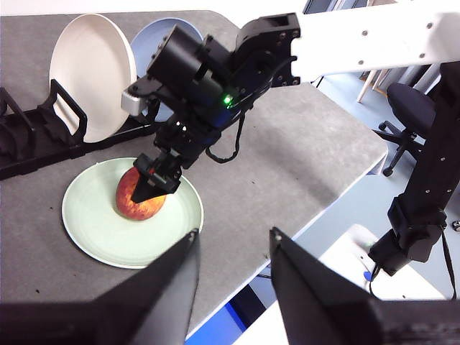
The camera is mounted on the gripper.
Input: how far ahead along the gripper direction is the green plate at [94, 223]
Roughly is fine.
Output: Approximately 31 cm.
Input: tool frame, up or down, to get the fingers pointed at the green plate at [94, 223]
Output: Down.
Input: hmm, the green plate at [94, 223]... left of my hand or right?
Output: Left.
